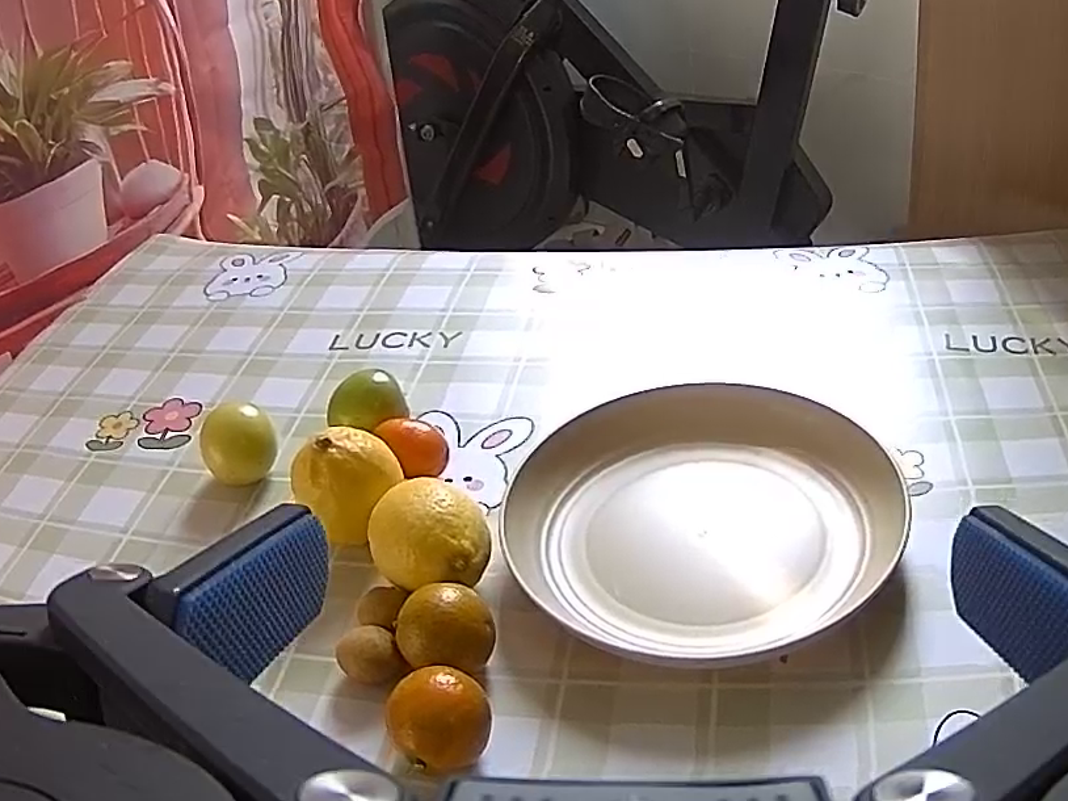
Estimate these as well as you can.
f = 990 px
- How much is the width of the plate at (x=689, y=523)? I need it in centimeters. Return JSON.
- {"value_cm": 19.4}
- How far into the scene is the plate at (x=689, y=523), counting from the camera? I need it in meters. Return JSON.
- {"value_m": 0.479}
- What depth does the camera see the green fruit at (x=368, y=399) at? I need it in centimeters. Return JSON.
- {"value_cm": 53.2}
